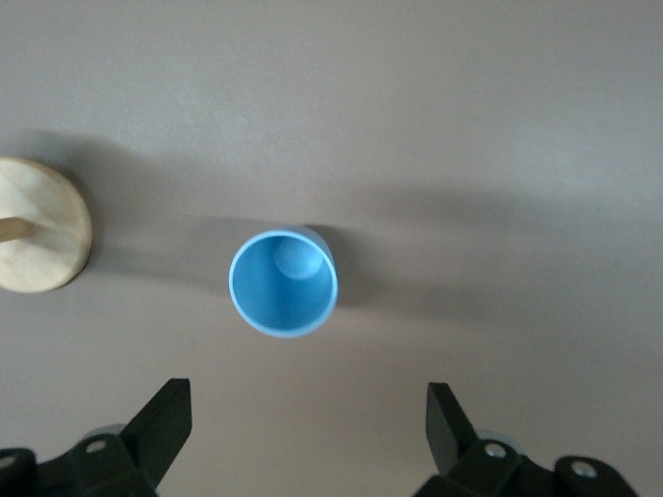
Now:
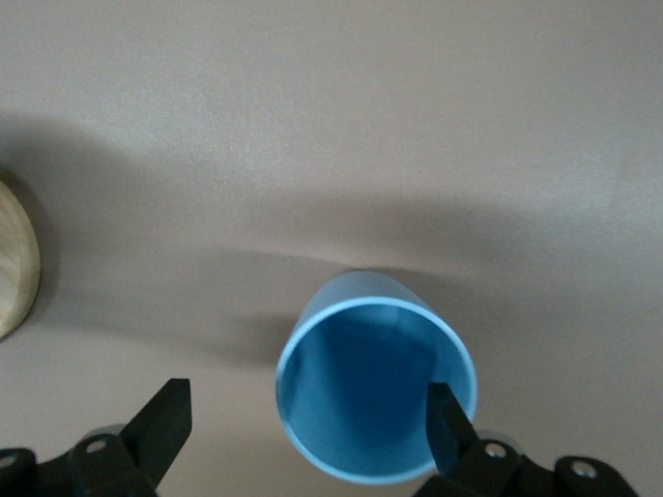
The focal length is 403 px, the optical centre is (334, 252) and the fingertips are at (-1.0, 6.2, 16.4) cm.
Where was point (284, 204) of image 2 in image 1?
[246, 186]
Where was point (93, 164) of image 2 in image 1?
[122, 164]
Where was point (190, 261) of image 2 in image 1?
[187, 225]
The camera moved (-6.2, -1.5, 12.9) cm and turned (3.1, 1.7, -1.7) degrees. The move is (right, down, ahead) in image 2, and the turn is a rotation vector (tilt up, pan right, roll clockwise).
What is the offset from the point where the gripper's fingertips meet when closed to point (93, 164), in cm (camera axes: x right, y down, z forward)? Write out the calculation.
In image 1: (122, 164)
Lens distortion: small, but the point shifts too little to triangulate reliably
Estimated depth ~ 23.9 cm
Right of the camera ~ -14.5 cm
Down from the camera ~ -5.3 cm
From the fingertips = (right, down, depth) - fingertips = (-14.5, -5.3, 23.9) - (-1.0, 6.2, 16.4) = (-13.5, -11.5, 7.5) cm
Is that point where the fingertips would close? no
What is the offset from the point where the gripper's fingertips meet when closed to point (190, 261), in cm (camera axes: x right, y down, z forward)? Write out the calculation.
In image 1: (187, 225)
Lens distortion: small
Without the rotation = (187, 225) rotated by (-3.1, -1.7, 1.7) degrees = (174, 242)
Disparity in y = 242 - 261 = -19 px
Pixels from centre = 242 - 252 = -10 px
Depth = (focal length * move down - pixels from centre * move ahead) / disparity = (403 * (-1.5) - (-10) * 12.9) / (-19) = (-604.5 - (-129)) / (-19) = -475.5 / (-19) = 25.0 cm
Right of the camera = (x - centre x) * depth / focal length = (190 - 334) * 25.0 / 403 = -8.9 cm
Down from the camera = (y - centre y) * depth / focal length = (261 - 252) * 25.0 / 403 = 0.6 cm
From the fingertips = (right, down, depth) - fingertips = (-8.9, 0.6, 25.0) - (-1.0, 6.2, 16.4) = (-7.9, -5.6, 8.6) cm
Is that point where the fingertips would close? no
